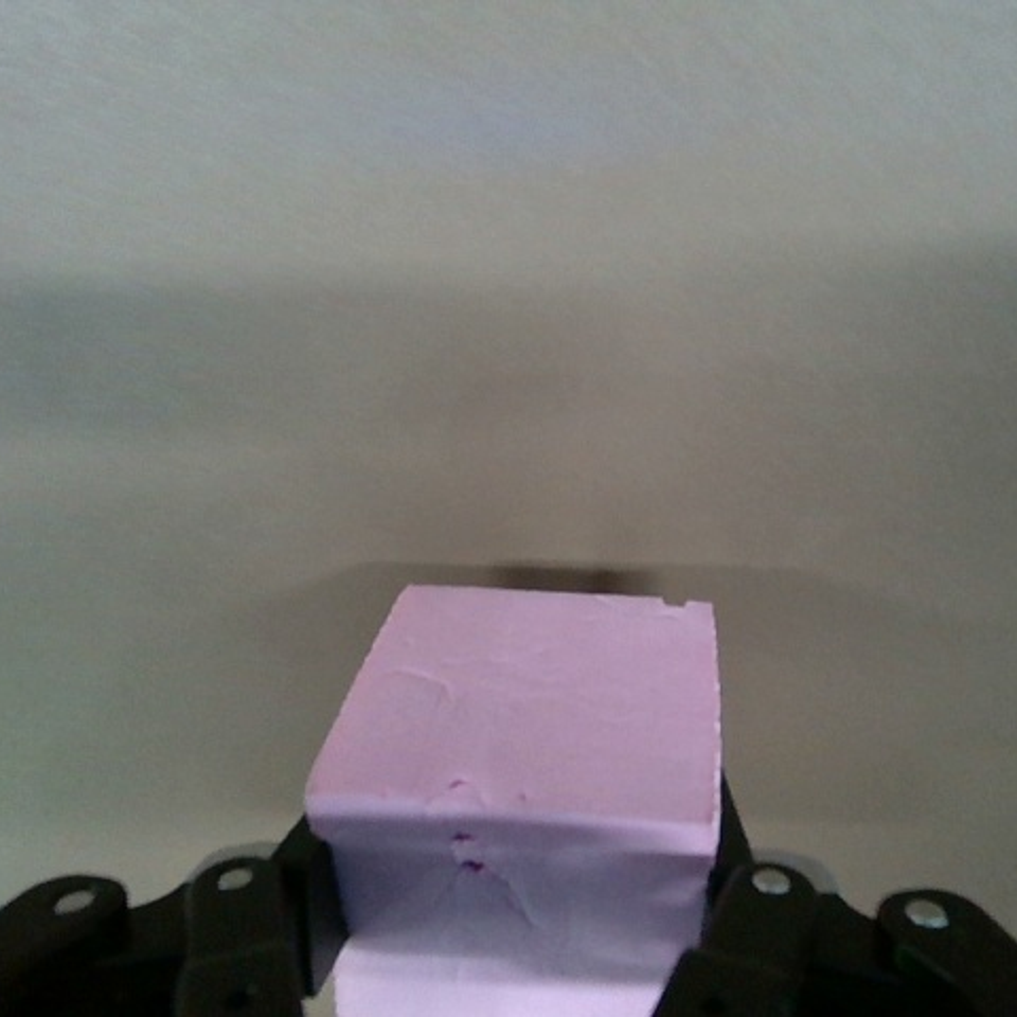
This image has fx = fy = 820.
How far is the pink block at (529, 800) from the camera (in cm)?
12.0
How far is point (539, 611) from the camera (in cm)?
15.9
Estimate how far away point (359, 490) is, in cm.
18.4
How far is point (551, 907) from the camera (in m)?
0.13
